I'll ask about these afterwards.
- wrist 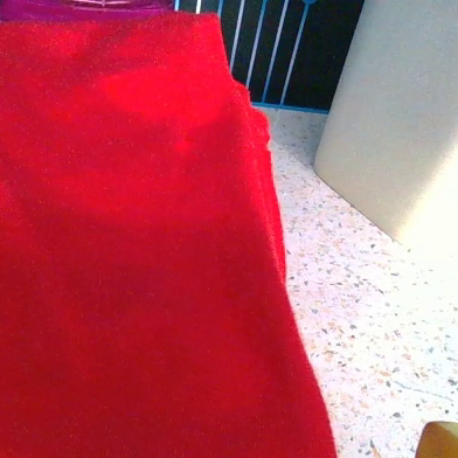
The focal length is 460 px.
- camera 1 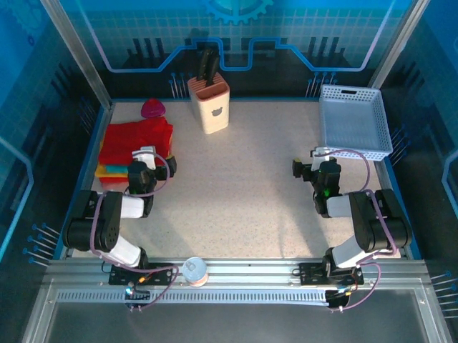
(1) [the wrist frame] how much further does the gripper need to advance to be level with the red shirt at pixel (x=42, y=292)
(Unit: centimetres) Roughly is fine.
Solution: 3
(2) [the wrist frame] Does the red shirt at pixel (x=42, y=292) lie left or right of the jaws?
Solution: left
